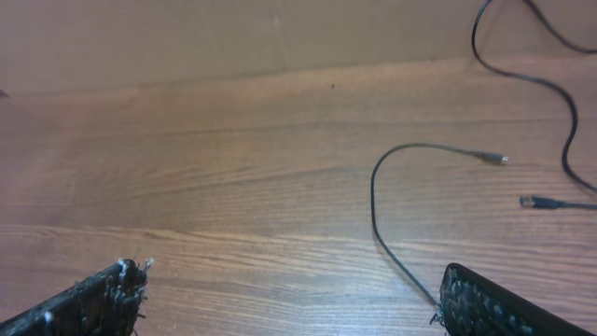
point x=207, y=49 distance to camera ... 644 mm
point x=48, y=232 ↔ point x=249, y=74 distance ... 489 mm
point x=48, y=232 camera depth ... 530 mm
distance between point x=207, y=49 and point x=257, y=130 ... 228 mm
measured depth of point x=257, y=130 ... 573 mm
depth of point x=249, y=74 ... 681 mm
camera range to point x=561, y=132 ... 445 mm
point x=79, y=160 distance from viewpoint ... 629 mm
